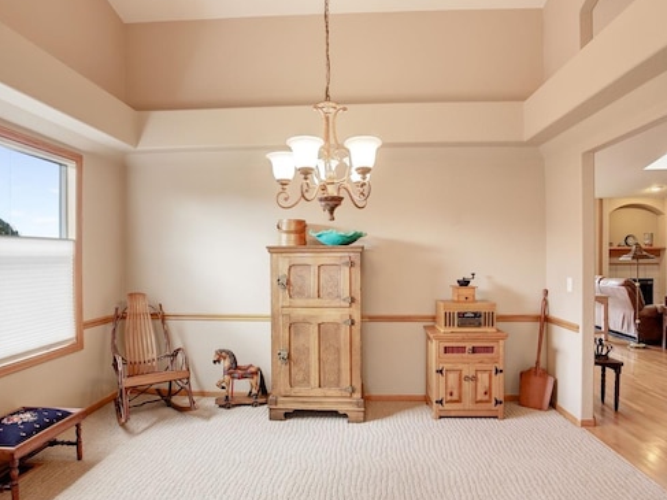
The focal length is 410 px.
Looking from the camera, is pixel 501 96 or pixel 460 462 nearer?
pixel 460 462

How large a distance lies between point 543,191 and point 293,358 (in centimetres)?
293

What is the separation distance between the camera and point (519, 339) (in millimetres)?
4094

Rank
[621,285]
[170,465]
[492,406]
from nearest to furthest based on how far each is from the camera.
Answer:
[170,465]
[492,406]
[621,285]

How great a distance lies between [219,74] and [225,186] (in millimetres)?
1109

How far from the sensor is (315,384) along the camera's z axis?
3608 mm

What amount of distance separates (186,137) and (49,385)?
8.06 ft

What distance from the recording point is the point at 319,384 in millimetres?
3608

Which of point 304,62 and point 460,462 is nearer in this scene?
point 460,462

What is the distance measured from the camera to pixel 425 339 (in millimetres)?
4071

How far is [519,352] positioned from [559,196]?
157 centimetres

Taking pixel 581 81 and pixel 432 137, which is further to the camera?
pixel 432 137

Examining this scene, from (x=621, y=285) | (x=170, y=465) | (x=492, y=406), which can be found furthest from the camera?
(x=621, y=285)

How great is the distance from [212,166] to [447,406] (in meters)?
3.24

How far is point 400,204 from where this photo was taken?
4107 mm

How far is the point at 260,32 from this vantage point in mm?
4082

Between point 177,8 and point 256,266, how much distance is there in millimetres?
2622

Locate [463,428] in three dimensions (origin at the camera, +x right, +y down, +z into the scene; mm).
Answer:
(1094, 1505, 3413)

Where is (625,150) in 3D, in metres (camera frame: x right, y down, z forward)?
(3.89, -1.33, 5.54)

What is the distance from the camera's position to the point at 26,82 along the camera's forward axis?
265cm

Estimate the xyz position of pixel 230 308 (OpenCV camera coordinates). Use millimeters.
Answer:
(-1068, 615, 4187)

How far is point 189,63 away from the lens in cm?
412

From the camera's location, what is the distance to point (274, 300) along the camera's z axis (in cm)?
365
